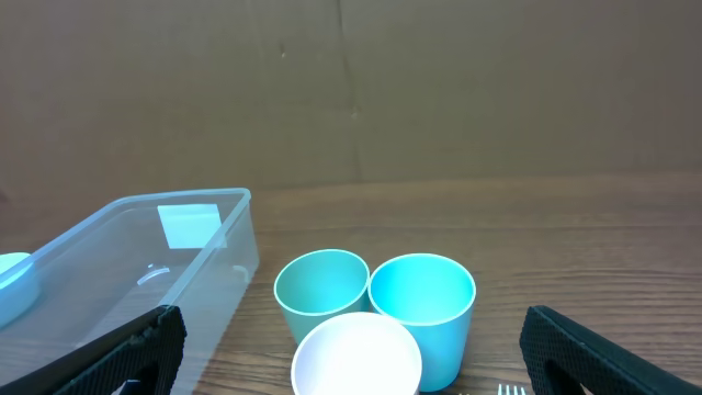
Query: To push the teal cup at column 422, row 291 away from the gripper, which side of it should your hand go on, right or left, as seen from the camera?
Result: left
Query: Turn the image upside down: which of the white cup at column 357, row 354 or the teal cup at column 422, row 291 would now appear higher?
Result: the white cup
